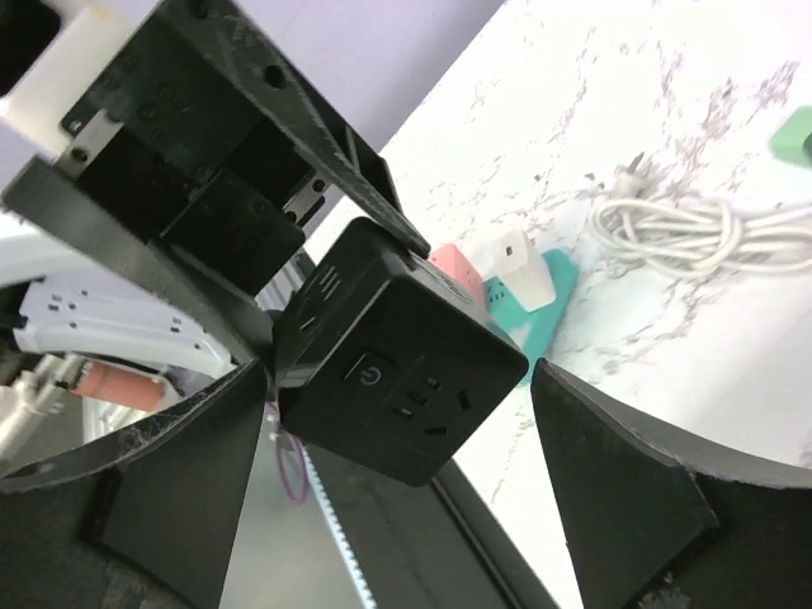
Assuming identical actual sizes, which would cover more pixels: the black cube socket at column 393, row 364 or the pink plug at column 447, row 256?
The black cube socket
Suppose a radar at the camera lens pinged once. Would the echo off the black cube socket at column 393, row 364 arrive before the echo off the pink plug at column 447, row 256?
Yes
